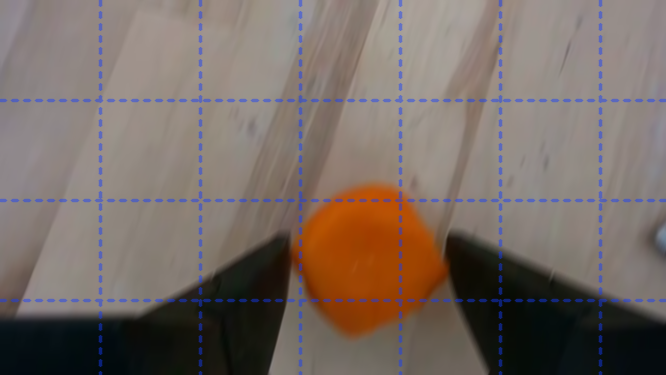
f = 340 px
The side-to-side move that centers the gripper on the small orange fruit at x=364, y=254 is 0.3 cm left.
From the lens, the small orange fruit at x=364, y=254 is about 8.5 cm away.
